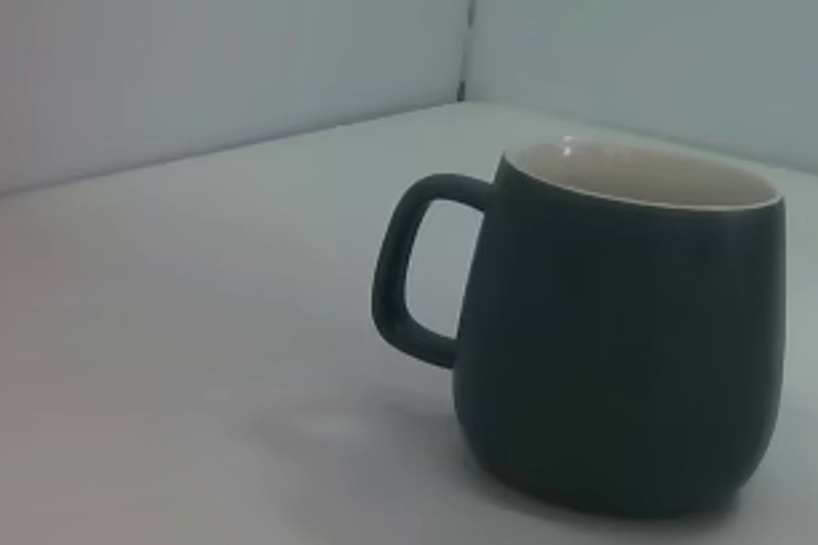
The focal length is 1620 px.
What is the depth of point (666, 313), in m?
0.430
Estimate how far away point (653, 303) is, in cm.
43.0
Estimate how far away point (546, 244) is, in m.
0.439
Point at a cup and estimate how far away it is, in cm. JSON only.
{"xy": [610, 353], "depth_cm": 43.2}
